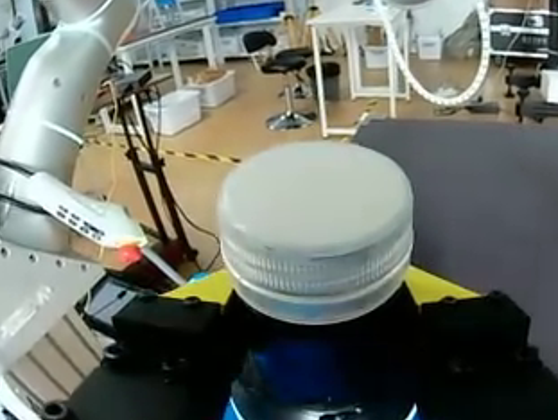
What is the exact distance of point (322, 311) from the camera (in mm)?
77

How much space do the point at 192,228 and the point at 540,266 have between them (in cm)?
160.1

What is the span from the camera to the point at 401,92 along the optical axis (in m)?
2.745

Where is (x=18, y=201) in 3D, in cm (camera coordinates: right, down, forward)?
(-31.4, 0.9, 38.0)

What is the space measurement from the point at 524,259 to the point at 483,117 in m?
2.385

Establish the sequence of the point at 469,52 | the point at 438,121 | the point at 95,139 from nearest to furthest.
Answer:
the point at 438,121, the point at 95,139, the point at 469,52

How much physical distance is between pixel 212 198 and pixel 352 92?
158.2 centimetres

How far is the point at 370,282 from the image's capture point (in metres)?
0.075

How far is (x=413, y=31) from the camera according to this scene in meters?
3.674

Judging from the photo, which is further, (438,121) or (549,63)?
(549,63)

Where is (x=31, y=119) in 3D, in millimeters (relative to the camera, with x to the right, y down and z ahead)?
(-317, -93, 397)

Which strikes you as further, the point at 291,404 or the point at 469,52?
the point at 469,52

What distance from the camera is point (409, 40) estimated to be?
11.725 feet

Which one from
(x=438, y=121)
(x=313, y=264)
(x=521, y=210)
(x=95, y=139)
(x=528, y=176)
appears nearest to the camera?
(x=313, y=264)

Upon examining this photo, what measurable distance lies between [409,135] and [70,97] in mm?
475

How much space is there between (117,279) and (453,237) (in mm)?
917

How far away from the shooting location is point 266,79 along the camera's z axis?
359.1 centimetres

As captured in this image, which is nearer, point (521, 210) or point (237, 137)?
point (521, 210)

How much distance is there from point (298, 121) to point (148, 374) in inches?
101.47

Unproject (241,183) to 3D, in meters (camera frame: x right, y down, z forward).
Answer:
(-0.009, -0.006, 0.088)

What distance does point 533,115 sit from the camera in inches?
74.73

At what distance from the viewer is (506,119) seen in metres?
2.163

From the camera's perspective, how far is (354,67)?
270.8cm
